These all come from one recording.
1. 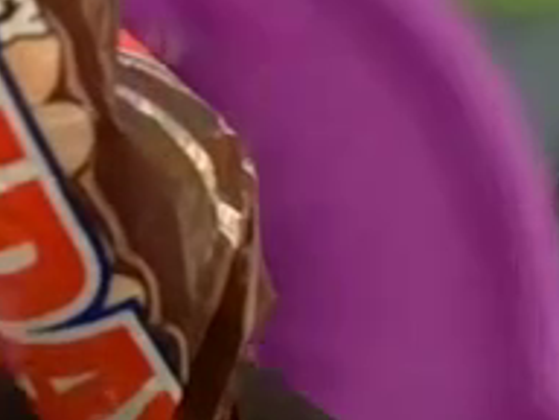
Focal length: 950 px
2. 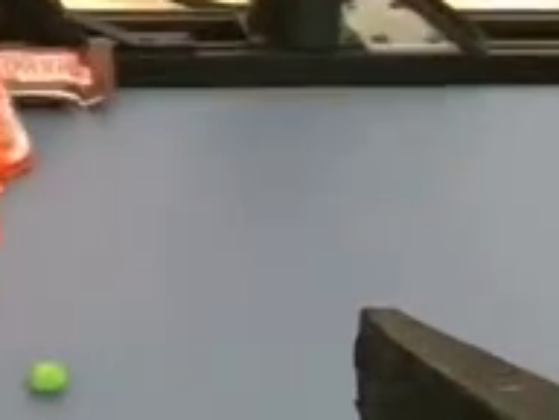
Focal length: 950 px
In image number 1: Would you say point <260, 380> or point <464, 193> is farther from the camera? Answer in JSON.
{"value": "point <464, 193>"}
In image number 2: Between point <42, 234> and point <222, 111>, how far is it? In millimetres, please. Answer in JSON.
{"value_mm": 151}
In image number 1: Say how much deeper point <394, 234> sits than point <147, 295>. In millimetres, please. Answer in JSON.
{"value_mm": 114}
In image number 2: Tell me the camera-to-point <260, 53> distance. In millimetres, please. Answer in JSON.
{"value_mm": 530}
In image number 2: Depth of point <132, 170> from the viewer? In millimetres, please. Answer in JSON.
{"value_mm": 442}
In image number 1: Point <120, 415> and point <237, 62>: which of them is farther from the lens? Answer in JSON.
{"value": "point <237, 62>"}
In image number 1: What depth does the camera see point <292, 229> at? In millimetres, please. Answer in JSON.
{"value_mm": 187}
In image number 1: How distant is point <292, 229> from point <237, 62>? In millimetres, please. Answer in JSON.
{"value_mm": 34}
